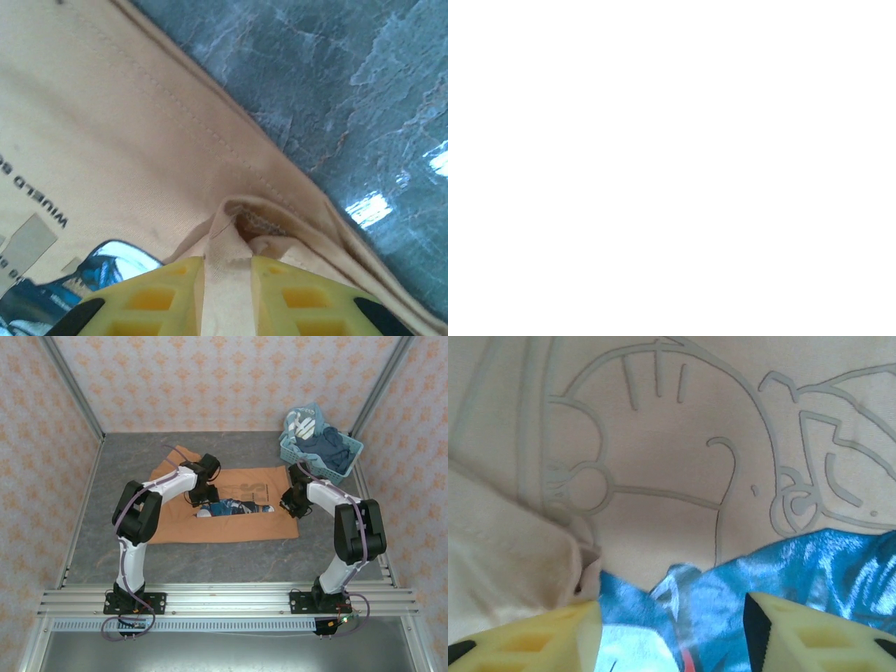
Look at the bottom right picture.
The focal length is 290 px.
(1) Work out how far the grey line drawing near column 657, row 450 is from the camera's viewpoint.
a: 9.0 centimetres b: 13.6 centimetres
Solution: a
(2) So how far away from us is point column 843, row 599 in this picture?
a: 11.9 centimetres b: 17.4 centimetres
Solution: a
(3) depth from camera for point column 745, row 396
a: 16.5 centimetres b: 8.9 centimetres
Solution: b
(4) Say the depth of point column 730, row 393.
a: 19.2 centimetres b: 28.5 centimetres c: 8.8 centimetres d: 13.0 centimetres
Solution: c
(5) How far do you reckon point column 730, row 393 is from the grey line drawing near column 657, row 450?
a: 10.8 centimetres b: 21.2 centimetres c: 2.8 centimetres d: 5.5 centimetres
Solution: c
